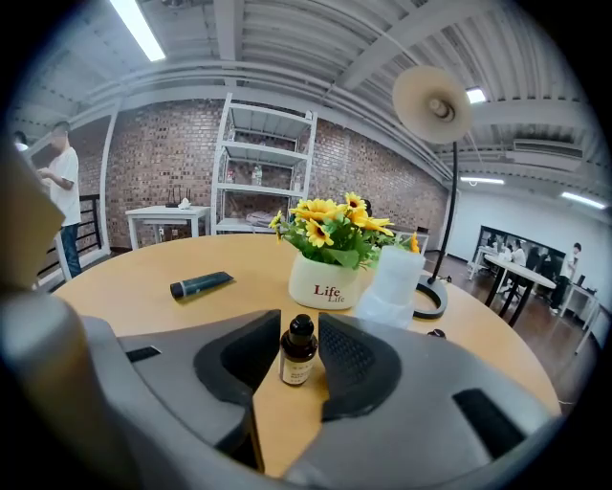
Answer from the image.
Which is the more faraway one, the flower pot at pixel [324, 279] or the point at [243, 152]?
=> the point at [243, 152]
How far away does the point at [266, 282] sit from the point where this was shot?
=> 27.9cm
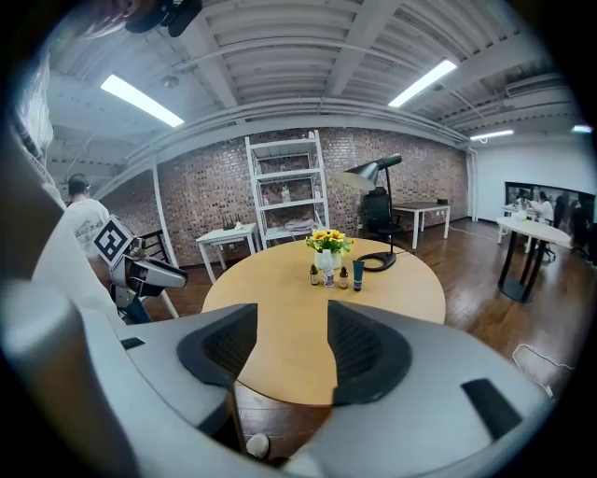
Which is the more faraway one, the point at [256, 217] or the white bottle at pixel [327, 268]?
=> the point at [256, 217]
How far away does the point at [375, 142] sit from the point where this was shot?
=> 239.1cm
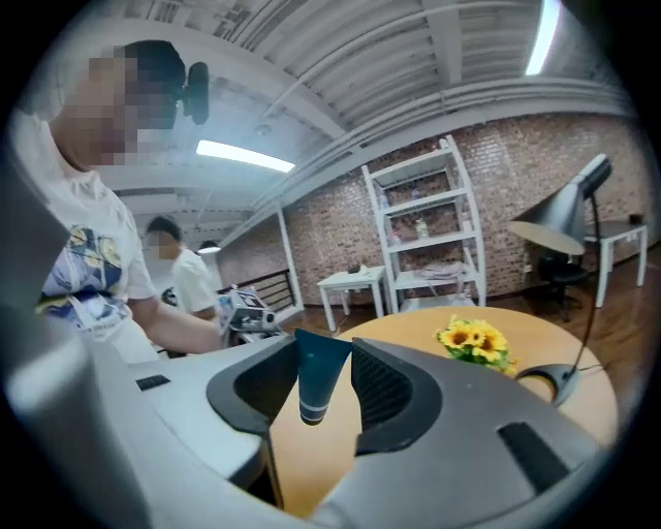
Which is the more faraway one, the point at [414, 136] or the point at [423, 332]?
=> the point at [414, 136]
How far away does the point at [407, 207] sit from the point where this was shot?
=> 145.2cm
